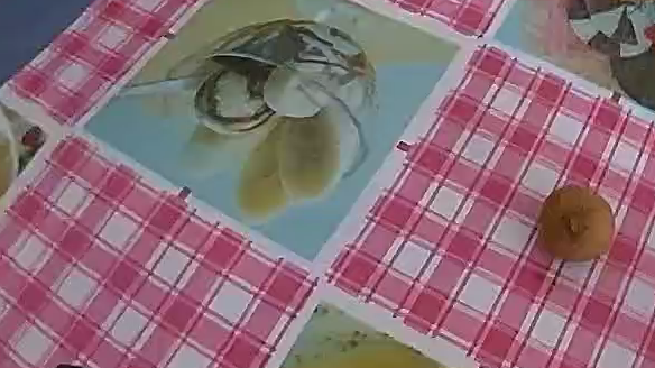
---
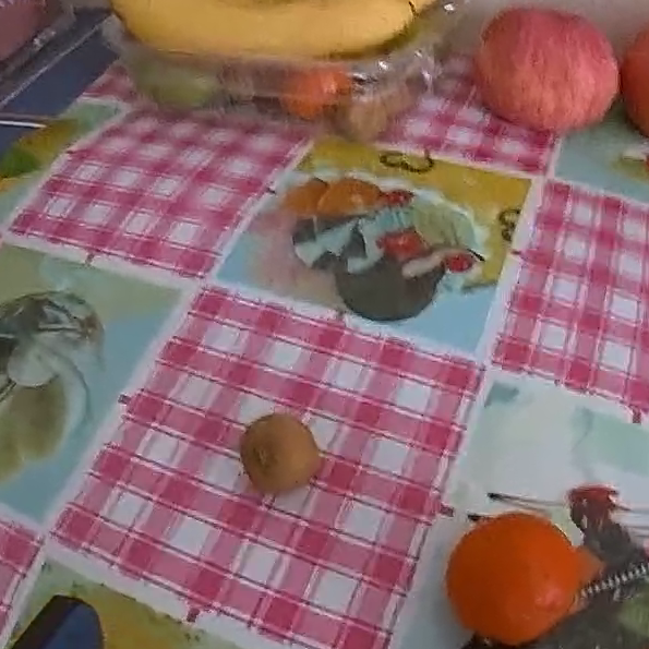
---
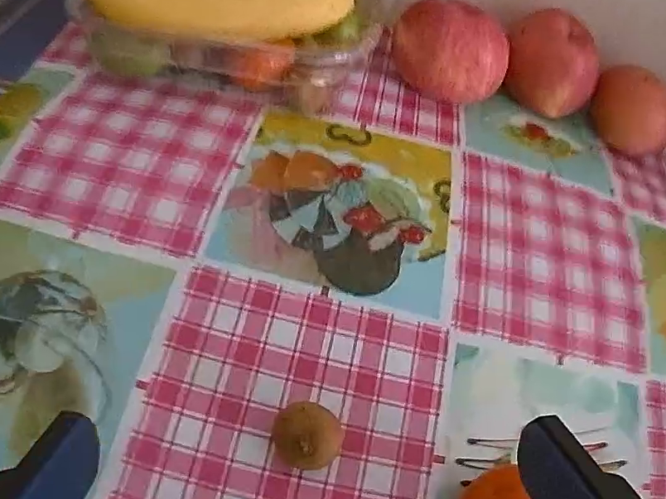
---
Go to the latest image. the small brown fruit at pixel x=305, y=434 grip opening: 27 mm
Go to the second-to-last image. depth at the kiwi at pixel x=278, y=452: 210 mm
